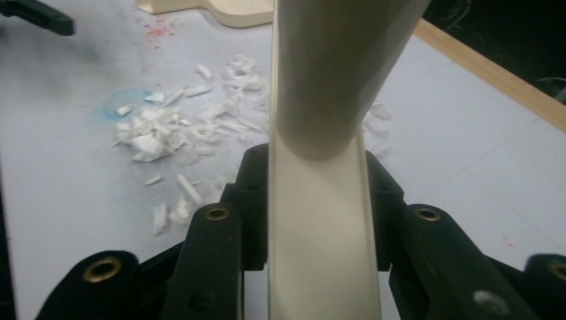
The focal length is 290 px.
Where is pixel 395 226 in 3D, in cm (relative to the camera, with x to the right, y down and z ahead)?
(3.0, 1.7, 7.6)

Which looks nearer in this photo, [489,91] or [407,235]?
[407,235]

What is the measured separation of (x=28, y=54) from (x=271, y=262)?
1.250ft

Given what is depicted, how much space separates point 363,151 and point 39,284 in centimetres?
21.0

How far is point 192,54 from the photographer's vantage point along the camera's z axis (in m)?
0.336

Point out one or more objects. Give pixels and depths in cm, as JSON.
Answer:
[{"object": "scraps", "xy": [194, 134], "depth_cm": 25.7}, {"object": "brush", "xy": [321, 220], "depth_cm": 7.6}]

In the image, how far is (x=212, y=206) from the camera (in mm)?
76

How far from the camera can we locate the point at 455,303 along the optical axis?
0.048m

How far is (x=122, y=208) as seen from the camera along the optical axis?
0.212m

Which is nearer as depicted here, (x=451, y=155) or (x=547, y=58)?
(x=451, y=155)

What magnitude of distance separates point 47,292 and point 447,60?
475mm

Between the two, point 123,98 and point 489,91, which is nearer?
point 123,98

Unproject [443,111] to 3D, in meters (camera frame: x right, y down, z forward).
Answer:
(0.179, -0.054, 0.321)

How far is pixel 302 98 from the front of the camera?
7.6 cm

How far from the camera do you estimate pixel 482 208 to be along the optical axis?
0.812 feet

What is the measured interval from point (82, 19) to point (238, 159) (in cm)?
29.1

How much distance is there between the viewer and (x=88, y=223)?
7.98 inches

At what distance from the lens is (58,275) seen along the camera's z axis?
0.181m
